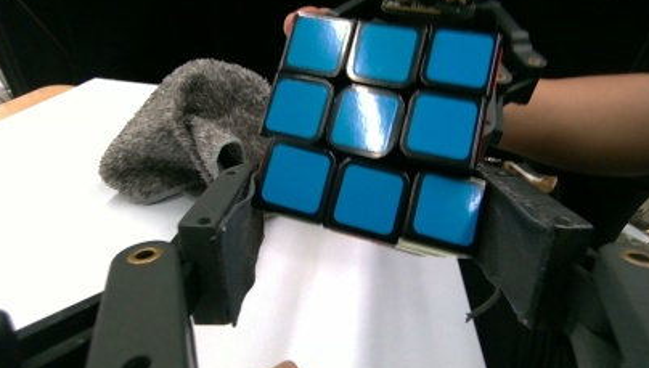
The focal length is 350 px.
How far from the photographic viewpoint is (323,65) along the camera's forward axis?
10.9 centimetres

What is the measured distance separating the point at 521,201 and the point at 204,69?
0.255m

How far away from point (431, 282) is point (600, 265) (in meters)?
0.193

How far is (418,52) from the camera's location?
101 mm

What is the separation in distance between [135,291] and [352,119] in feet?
0.237

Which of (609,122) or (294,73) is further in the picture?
(609,122)

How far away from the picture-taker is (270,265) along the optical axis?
9.89 inches

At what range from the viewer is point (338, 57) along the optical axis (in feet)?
0.355

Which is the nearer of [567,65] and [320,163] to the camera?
[320,163]

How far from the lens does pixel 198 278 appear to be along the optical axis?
0.251ft

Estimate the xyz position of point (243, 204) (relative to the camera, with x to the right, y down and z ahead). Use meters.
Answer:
(-0.020, 0.005, 0.086)

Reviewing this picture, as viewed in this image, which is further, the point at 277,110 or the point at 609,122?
the point at 609,122

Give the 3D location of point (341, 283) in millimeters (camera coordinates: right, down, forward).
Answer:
(12, 69, 242)

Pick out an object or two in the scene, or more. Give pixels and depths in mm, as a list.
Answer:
- cloth (179,134): 258 mm

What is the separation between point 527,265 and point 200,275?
2.79 inches

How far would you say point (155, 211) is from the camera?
29.2 cm

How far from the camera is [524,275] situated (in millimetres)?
75

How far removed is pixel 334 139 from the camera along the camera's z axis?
10.7cm
